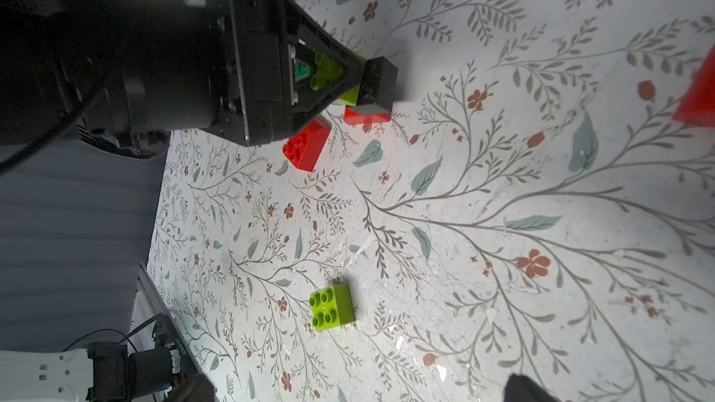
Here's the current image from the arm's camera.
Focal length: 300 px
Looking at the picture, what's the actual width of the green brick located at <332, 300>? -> 0.036 metres.
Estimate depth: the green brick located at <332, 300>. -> 0.257 metres.
